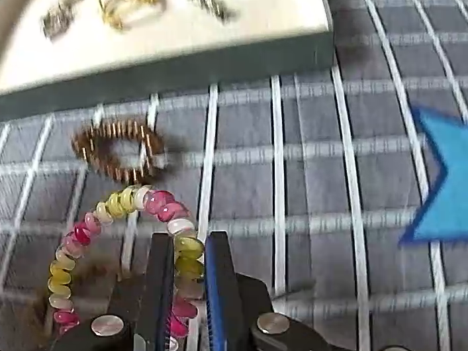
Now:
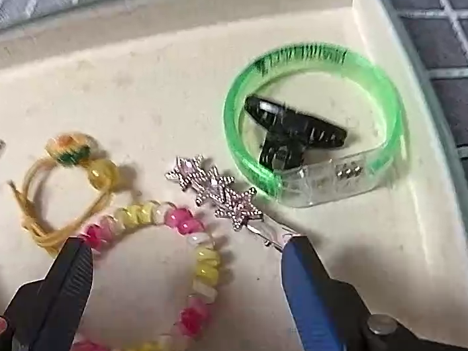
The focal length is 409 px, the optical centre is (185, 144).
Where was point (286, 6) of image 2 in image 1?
out of view
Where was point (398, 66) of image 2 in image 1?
out of view
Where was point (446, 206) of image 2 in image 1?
out of view
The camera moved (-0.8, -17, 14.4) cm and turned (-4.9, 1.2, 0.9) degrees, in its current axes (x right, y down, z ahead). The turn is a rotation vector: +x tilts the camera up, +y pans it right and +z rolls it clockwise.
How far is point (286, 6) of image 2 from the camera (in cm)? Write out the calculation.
Match in image 1: out of view, so can't triangulate
Estimated depth ≈ 19.9 cm
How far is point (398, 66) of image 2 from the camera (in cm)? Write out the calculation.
Match in image 1: out of view, so can't triangulate
Estimated depth ≈ 14.9 cm
